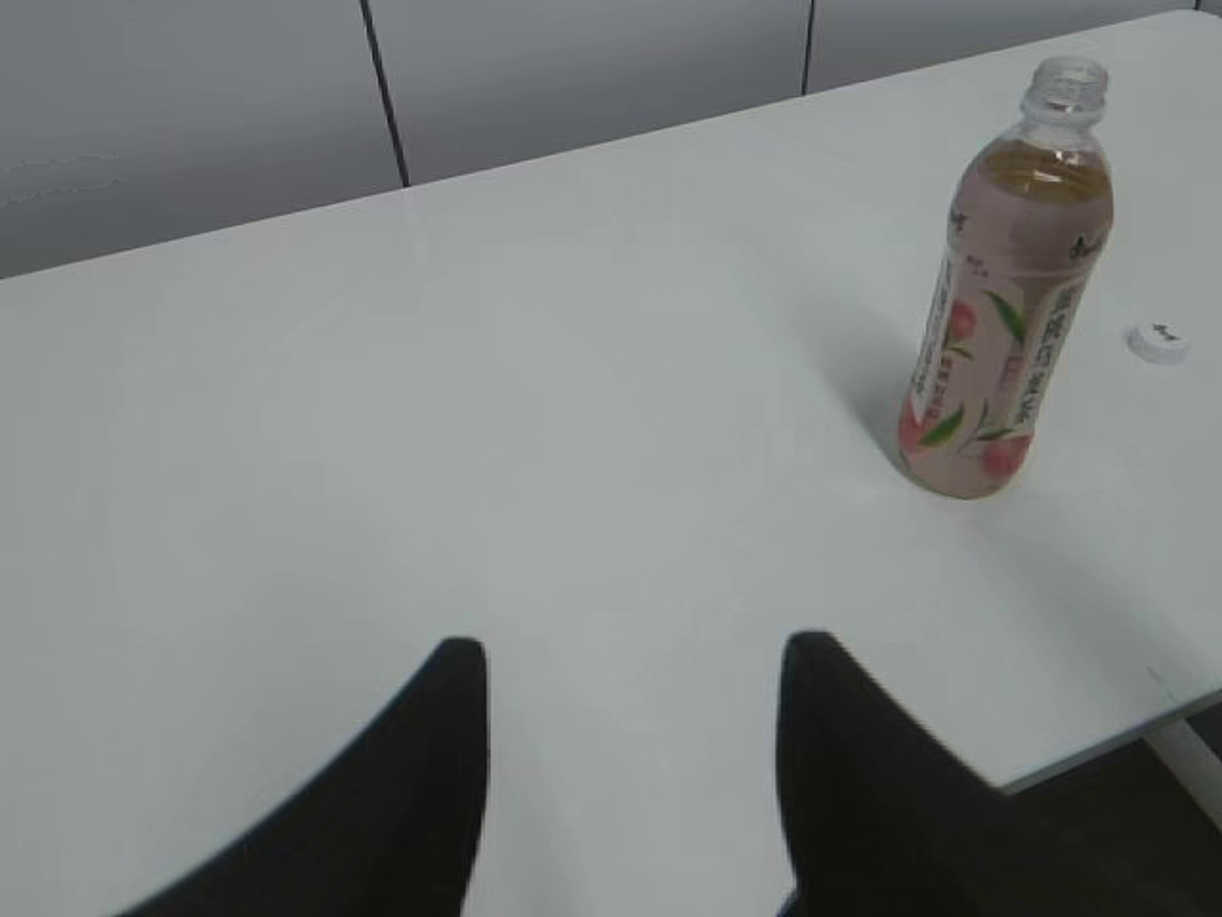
Question: How long is the bottle at column 1028, row 228, measured along its longest visible side?
A) 20 cm
B) 43 cm
Answer: A

Question: what is distance of the bottle at column 1028, row 228 to the camera
A) 63 cm
B) 23 cm
C) 38 cm
Answer: C

Question: Determine the physical width of the bottle at column 1028, row 228.
A) 12 cm
B) 6 cm
Answer: B

